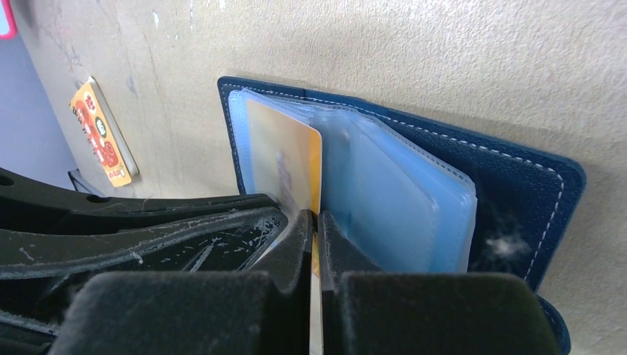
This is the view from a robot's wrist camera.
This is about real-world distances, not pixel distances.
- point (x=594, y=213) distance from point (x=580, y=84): 36 mm
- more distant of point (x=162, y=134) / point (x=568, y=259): Point (x=162, y=134)
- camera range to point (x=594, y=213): 88 mm
